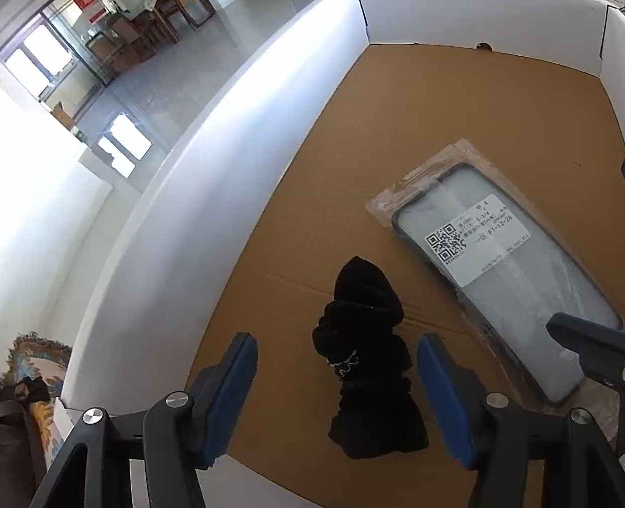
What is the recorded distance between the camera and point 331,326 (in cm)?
15.7

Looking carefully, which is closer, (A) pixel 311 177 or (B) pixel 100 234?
(A) pixel 311 177

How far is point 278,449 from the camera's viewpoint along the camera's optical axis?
0.171 metres

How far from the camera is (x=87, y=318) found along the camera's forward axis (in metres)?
0.158

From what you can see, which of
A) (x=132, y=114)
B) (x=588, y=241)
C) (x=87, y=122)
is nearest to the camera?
(x=588, y=241)

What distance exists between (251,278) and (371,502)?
7.00 inches

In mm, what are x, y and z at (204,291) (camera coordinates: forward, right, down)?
(229, -84, 28)

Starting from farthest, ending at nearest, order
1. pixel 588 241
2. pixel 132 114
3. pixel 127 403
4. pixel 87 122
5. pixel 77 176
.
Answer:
pixel 87 122 → pixel 132 114 → pixel 77 176 → pixel 127 403 → pixel 588 241

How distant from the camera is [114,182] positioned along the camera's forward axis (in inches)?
63.18

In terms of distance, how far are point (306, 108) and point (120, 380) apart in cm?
27.5

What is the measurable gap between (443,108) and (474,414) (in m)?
0.256

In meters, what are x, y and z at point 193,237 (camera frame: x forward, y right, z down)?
(0.212, -0.085, -0.012)

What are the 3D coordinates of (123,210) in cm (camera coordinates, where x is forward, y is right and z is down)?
(141.0, -99.8, -23.3)

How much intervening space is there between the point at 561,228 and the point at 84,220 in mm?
1990

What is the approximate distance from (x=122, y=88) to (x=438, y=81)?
384.7 centimetres

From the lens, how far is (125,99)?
7.909 ft

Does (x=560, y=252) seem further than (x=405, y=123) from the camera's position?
No

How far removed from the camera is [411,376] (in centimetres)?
16.1

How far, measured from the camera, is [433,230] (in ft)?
0.629

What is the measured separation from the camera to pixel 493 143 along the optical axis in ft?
0.673

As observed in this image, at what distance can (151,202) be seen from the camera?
0.181 metres

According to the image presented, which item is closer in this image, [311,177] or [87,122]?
[311,177]

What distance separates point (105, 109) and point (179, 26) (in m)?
1.365
